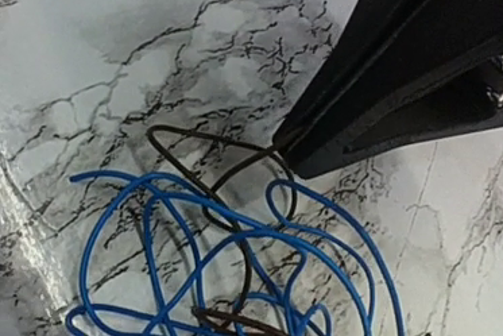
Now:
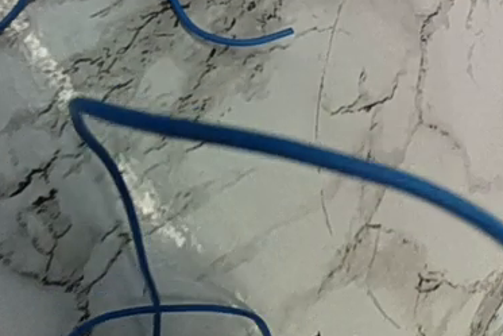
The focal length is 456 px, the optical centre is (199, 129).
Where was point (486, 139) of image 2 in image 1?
out of view
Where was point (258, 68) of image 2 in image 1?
[342, 313]
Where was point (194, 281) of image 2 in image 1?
out of view
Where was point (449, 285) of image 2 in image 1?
out of view
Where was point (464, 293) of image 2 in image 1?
out of view
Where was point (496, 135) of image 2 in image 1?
out of view
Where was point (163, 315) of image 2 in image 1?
out of view
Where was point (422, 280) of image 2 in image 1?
out of view
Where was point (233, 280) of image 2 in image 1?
out of view
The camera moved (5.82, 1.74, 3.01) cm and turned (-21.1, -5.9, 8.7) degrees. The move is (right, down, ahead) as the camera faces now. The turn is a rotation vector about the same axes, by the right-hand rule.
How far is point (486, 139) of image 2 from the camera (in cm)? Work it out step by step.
In image 1: out of view, so can't triangulate
Estimated depth ~ 15.4 cm
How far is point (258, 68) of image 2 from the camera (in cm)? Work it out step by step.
In image 1: (342, 313)
Lens distortion: too large to triangulate
Estimated depth ~ 13.1 cm
